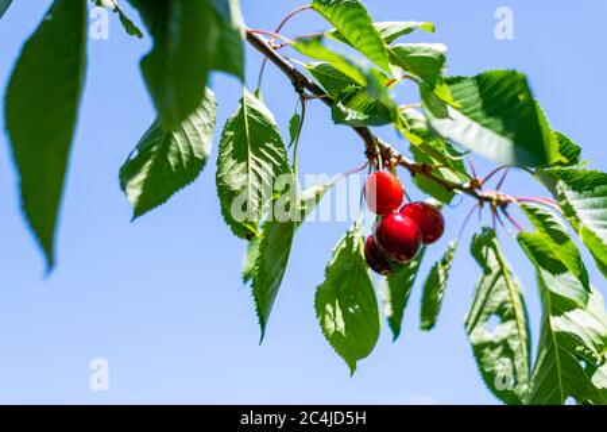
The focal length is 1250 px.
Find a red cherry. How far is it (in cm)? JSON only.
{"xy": [398, 238], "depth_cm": 56.0}
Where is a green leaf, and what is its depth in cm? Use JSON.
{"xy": [510, 327], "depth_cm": 63.8}
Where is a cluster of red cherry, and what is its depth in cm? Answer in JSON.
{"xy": [397, 224], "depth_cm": 56.6}
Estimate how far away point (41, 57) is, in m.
0.322
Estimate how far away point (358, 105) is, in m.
0.464
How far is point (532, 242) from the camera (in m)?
0.583
